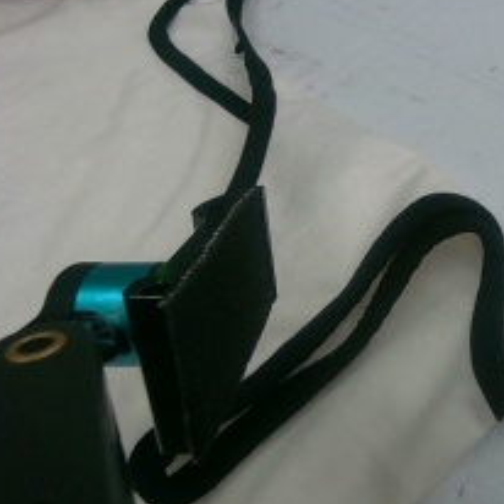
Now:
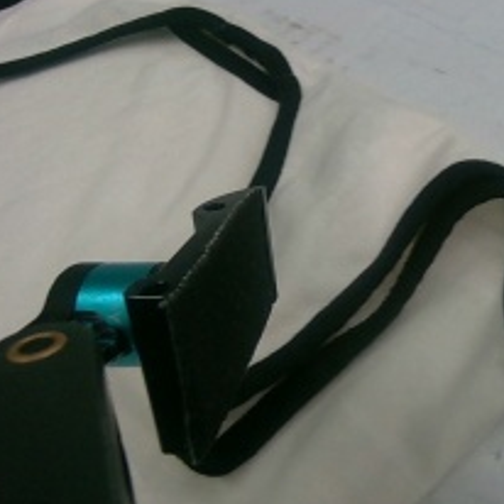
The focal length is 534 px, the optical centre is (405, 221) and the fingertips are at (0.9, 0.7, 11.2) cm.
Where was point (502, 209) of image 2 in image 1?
[471, 243]
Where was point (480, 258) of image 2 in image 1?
[448, 291]
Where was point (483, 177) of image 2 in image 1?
[453, 210]
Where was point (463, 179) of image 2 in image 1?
[433, 212]
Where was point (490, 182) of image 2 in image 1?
[459, 215]
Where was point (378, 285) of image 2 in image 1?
[345, 316]
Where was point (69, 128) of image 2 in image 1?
[49, 152]
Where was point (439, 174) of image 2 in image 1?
[409, 206]
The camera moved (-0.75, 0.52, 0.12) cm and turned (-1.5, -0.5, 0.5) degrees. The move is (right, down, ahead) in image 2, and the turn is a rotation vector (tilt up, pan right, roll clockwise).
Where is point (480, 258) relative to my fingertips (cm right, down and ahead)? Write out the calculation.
In image 1: (448, 291)
Lens distortion: small
With the camera's turn undone = (448, 291) rotated by (1.5, 0.5, -0.5) degrees = (453, 276)
Shift in x = 453 - 480 = -27 px
Pixels from centre = 453 - 405 = 48 px
Depth = (focal length * move right - pixels from centre * move ahead) / shift = (534 * (-0.75) - 48 * 0.12) / (-27) = (-400.5 - 5.76) / (-27) = -406.26 / (-27) = 15.0 cm
Right of the camera = (x - centre x) * depth / focal length = (480 - 405) * 15.0 / 534 = 2.1 cm
Down from the camera = (y - centre y) * depth / focal length = (258 - 221) * 15.0 / 534 = 1.0 cm
From the fingertips = (right, down, depth) - fingertips = (2.1, 1.0, 15.0) - (0.9, 0.7, 11.2) = (1.2, 0.3, 3.8) cm
Between the fingers? no
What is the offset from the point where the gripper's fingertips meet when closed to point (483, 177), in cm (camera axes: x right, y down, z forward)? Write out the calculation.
In image 1: (453, 210)
Lens distortion: small
With the camera's turn undone = (453, 210) rotated by (1.5, 0.5, -0.5) degrees = (458, 196)
Shift in x = 458 - 483 = -25 px
Pixels from centre = 458 - 405 = 53 px
Depth = (focal length * move right - pixels from centre * move ahead) / shift = (534 * (-0.75) - 53 * 0.12) / (-25) = (-400.5 - 6.36) / (-25) = -406.86 / (-25) = 16.3 cm
Right of the camera = (x - centre x) * depth / focal length = (483 - 405) * 16.3 / 534 = 2.4 cm
Down from the camera = (y - centre y) * depth / focal length = (177 - 221) * 16.3 / 534 = -1.3 cm
From the fingertips = (right, down, depth) - fingertips = (2.4, -1.3, 16.3) - (0.9, 0.7, 11.2) = (1.5, -2.0, 5.1) cm
Between the fingers? no
